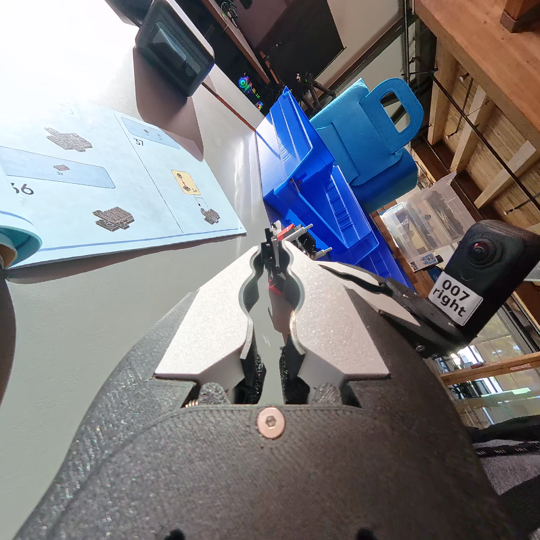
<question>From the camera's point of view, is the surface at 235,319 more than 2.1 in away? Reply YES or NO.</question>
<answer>YES</answer>
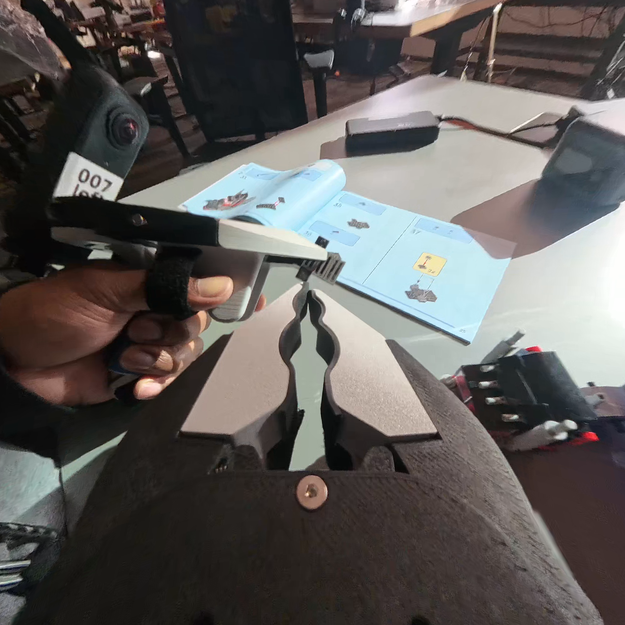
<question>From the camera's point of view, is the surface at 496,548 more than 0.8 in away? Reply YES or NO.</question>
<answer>YES</answer>
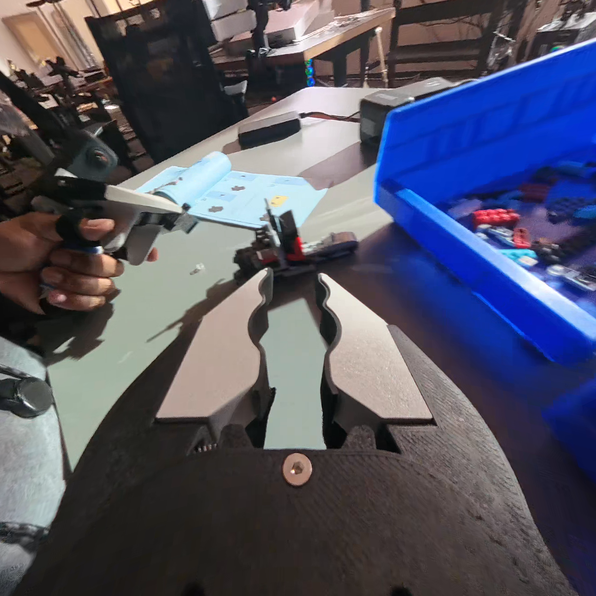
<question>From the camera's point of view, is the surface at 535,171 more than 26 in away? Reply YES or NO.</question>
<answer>NO</answer>
